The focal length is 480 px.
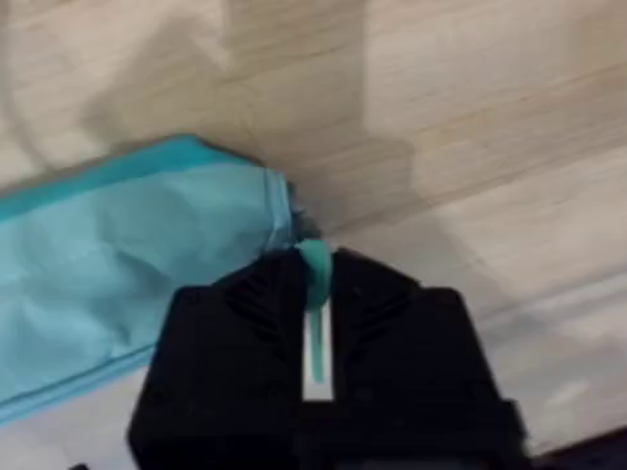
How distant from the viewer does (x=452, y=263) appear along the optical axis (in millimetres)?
268

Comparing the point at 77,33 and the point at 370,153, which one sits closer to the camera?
the point at 77,33

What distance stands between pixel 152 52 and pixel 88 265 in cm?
9.1

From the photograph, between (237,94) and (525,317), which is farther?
(525,317)

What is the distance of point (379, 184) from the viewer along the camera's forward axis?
0.237 metres

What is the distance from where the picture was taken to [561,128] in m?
0.238

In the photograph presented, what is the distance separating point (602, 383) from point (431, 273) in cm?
18.1

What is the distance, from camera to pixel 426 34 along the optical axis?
0.674ft

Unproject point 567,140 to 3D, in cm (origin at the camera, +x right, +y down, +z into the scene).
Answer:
(12.9, -4.8, 24.2)

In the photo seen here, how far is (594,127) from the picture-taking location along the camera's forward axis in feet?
0.792

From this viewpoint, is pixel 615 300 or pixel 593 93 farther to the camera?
pixel 615 300

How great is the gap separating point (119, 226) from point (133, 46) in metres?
0.073

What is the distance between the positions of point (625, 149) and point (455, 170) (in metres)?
0.095

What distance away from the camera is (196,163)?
0.677 feet

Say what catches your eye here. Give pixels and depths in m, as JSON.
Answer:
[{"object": "bag", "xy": [75, 299], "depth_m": 0.185}]

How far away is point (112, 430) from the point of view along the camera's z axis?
0.931ft

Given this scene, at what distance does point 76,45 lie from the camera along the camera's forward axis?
18.5 centimetres

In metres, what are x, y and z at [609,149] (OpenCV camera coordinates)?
(0.155, -0.045, 0.249)
